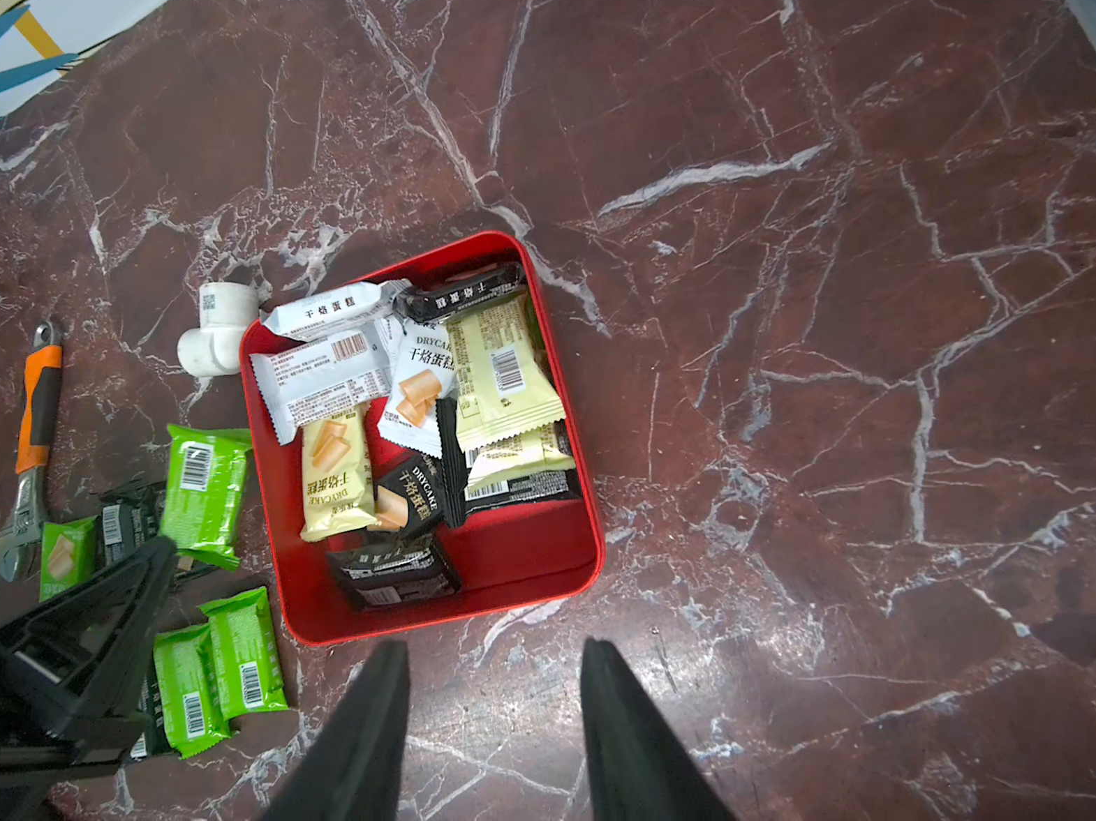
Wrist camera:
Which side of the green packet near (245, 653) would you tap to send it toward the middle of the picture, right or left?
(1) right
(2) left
2
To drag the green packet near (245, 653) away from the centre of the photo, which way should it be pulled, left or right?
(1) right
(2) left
2
